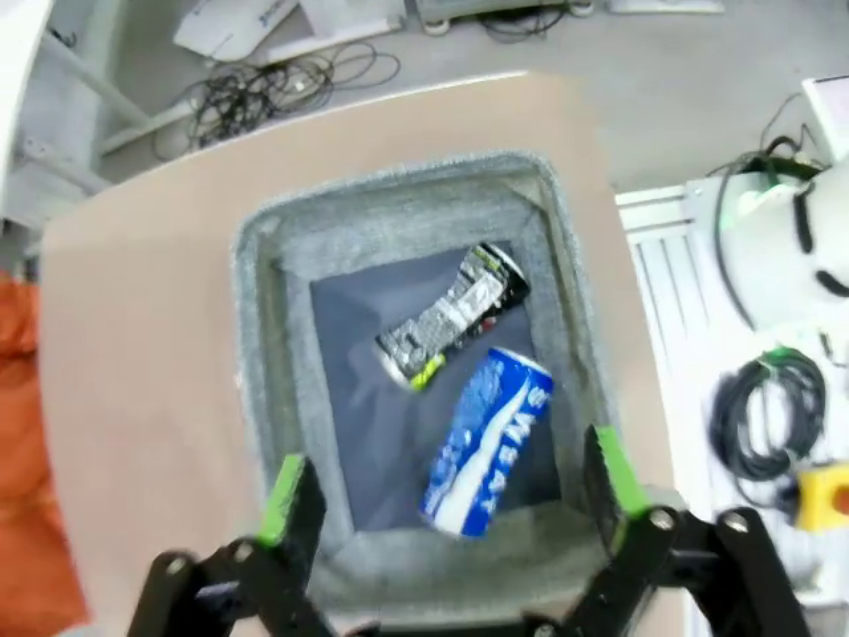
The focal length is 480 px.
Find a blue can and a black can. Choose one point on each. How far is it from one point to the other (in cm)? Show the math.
Blue can: at (488, 437), depth ≈ 30.4 cm
Black can: at (443, 320), depth ≈ 32.2 cm
Gap in the image plane ≈ 8.1 cm
Depth gap = 32.2 - 30.4 = 1.8 cm
Straight-line distance = √(gap in the image plane² + depth gap²) = √(8.1² + 1.8²) = 8.3 cm
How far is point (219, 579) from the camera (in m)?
0.091
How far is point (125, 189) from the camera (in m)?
0.424
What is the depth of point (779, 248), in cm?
35.9
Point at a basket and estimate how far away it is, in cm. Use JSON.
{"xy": [399, 189], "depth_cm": 32.6}
